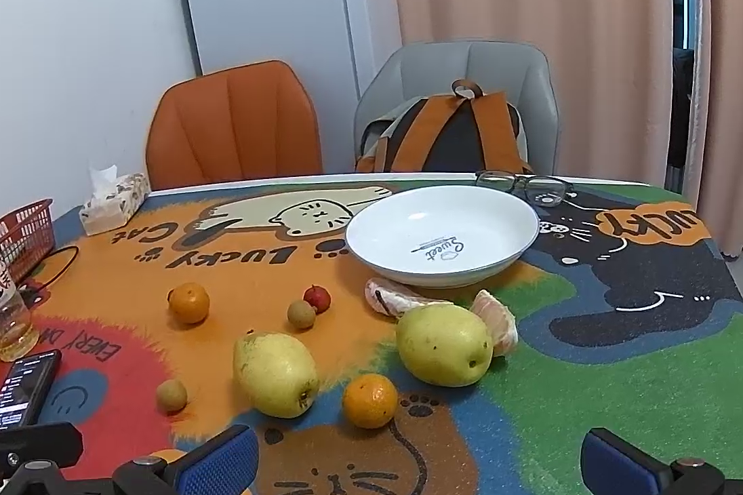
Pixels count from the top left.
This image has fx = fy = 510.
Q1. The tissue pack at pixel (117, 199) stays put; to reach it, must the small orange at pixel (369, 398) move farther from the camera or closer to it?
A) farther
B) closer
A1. A)

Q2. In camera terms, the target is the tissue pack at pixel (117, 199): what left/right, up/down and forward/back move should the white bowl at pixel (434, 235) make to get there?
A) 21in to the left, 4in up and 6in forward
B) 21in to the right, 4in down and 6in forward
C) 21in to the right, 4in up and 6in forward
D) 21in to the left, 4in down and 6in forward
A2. A)

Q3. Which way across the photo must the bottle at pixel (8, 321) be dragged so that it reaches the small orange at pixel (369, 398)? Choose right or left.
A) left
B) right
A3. B)

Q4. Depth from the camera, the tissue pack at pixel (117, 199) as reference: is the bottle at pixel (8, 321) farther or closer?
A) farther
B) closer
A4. B)

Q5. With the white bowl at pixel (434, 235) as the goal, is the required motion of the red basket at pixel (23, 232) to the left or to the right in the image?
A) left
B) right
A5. B)

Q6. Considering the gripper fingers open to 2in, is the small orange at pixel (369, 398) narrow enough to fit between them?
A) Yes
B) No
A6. A)

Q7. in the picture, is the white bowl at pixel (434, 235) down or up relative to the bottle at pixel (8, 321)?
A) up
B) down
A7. A)

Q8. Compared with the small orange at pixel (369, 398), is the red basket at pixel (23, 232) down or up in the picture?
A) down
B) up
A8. B)

